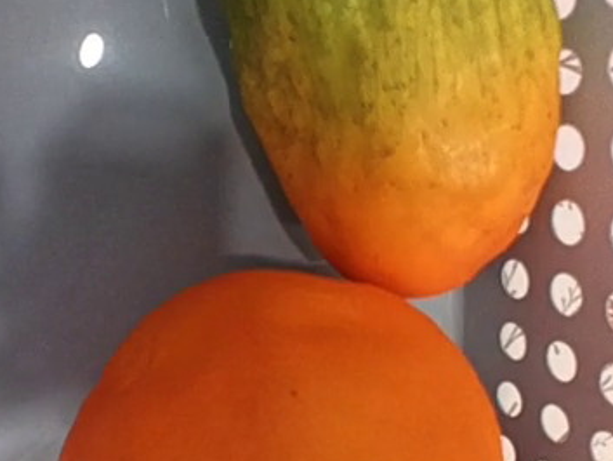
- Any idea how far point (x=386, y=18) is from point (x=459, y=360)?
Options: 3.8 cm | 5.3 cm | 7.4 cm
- 5.3 cm
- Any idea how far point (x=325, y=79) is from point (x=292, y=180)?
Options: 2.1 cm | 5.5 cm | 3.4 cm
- 2.1 cm
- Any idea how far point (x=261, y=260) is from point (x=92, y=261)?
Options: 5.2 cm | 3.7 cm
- 3.7 cm
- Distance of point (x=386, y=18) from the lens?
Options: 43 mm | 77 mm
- 77 mm
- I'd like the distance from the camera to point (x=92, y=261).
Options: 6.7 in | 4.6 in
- 4.6 in
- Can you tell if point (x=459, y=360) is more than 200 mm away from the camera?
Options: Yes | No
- No
